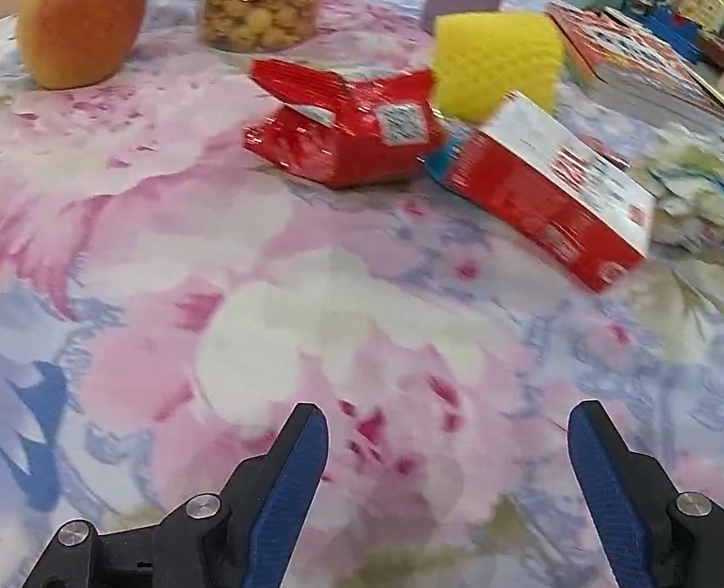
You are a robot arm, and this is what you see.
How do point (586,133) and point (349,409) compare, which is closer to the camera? point (349,409)
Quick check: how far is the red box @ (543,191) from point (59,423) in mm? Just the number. 213
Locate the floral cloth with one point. (144,301)
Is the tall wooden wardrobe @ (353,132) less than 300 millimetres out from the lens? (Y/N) Not in the image.
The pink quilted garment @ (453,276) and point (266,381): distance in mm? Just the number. No pink quilted garment in this image.
